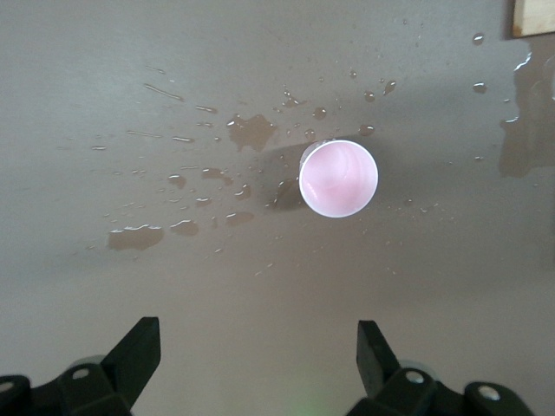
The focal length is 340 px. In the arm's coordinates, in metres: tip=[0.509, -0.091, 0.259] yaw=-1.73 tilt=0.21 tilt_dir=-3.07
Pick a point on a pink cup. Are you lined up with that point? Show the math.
Pink cup: at (338, 177)
Going straight down, the gripper lands at: (260, 200)
Gap right in the picture ≈ 0.094 m
Gap up in the picture ≈ 0.029 m
Picture right, in the arm's axes = (cos(yaw), sin(yaw)) = (cos(-1.73), sin(-1.73)) = (-0.159, -0.987)
Picture up, in the arm's axes = (-sin(yaw), cos(yaw)) = (0.987, -0.159)
Move = gap right × picture right + gap up × picture up = 0.094 × (-0.159, -0.987) + 0.029 × (0.987, -0.159) = (0.014, -0.097) m
Goal = tip + move = (0.509, -0.091) + (0.014, -0.097) = (0.523, -0.188) m
Distance to move = √(0.014² + (-0.097)²) = 0.098 m
Lined up (within 0.02 m)? 0.098 ≥ 0.02, so no
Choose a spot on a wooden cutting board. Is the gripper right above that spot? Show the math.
Wooden cutting board: at (534, 15)
Going straight down, the gripper lands at: (260, 200)
Gap right in the picture ≈ 0.292 m
Gap up in the picture ≈ 0.198 m
Picture right, in the arm's axes = (cos(yaw), sin(yaw)) = (cos(-1.73), sin(-1.73)) = (-0.159, -0.987)
Picture up, in the arm's axes = (-sin(yaw), cos(yaw)) = (0.987, -0.159)
Move = gap right × picture right + gap up × picture up = 0.292 × (-0.159, -0.987) + 0.198 × (0.987, -0.159) = (0.149, -0.320) m
Goal = tip + move = (0.509, -0.091) + (0.149, -0.320) = (0.658, -0.411) m
Distance to move = √(0.149² + (-0.320)²) = 0.353 m
Lined up (within 0.02 m)? 0.353 ≥ 0.02, so no
